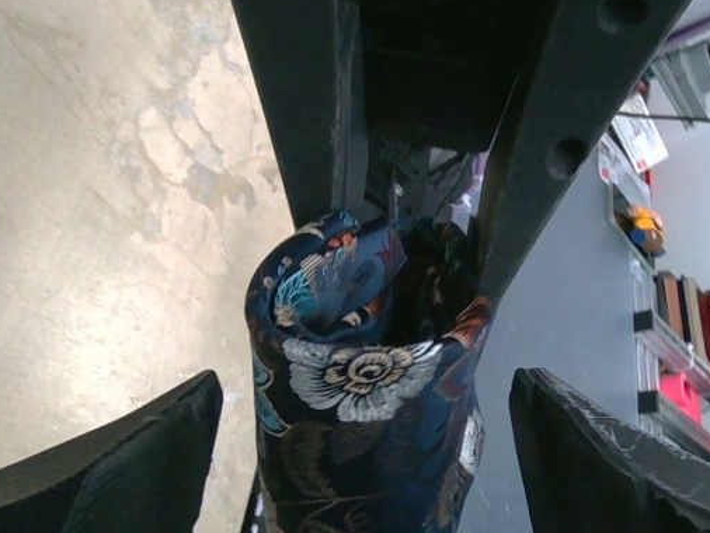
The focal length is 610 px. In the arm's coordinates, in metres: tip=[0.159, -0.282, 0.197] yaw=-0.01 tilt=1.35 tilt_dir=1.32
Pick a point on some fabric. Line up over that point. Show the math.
Fabric: pixel (368, 310)
Spot straight below the gripper: (80, 453)
Error right in the image: about -0.015 m (measured in the arm's xy plane; from this camera angle, the point appears right of the landing spot)
Error up in the image: about 0.011 m
Image right, in the arm's axes = (cos(yaw), sin(yaw)) = (cos(-0.01), sin(-0.01)) = (1.000, -0.010)
Image up, in the arm's axes = (-sin(yaw), cos(yaw)) = (0.010, 1.000)
Move = error right * image right + error up * image up = -0.015 * (1.000, -0.010) + 0.011 * (0.010, 1.000) = (-0.015, 0.011) m
New position = tip + move = (0.159, -0.282) + (-0.015, 0.011) = (0.144, -0.271) m
Length of the move = sqrt((-0.015)^2 + 0.011^2) = 0.019 m
Lined up before moving (within 0.02 m)? 0.019 < 0.02, so yes
